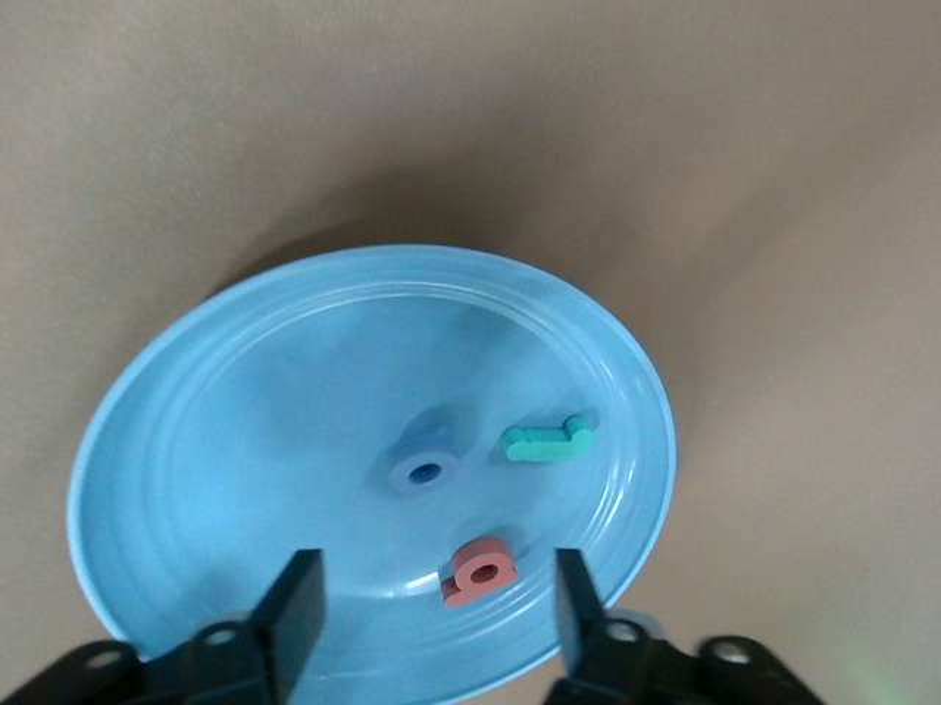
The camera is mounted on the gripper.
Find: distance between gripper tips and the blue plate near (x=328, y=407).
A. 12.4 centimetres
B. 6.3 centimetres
B.
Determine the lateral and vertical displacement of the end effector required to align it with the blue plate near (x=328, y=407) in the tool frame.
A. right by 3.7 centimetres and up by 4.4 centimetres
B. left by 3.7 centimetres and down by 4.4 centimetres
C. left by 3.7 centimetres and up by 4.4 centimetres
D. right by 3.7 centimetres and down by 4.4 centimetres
C.
